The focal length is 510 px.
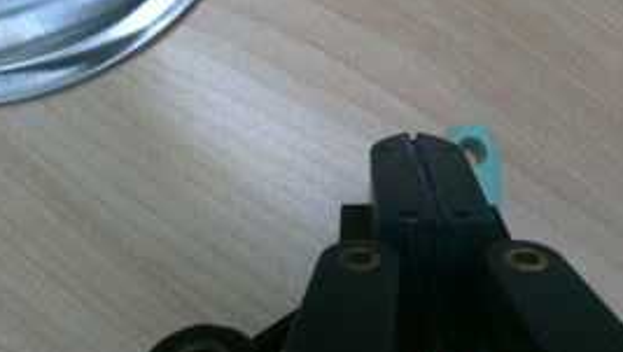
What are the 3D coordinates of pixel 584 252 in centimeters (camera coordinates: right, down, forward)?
(7.3, 2.1, 12.9)

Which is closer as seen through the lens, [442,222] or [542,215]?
[442,222]

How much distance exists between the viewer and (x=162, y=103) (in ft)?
0.471

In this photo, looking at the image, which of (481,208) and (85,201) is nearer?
(481,208)

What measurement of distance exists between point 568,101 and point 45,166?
145 mm

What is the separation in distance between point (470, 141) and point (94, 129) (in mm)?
102

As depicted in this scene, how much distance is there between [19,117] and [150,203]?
0.044 metres

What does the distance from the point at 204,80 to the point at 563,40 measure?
0.106m

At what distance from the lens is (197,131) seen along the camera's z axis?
14.1 centimetres

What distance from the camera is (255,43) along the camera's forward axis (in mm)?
147

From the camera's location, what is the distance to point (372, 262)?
72 mm

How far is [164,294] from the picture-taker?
0.432 ft

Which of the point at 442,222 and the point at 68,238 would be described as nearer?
the point at 442,222

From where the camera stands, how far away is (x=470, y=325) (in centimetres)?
7.8

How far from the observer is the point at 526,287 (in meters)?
0.064

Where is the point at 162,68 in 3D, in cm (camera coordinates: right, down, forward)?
(-4.1, -3.0, 14.6)

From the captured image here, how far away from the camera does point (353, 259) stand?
7.4 centimetres

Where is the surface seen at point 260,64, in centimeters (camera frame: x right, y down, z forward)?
(-1.4, -3.2, 14.6)

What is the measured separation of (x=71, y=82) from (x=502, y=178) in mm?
121

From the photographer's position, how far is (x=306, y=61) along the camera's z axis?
145 millimetres

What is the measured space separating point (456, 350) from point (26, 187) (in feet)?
0.381
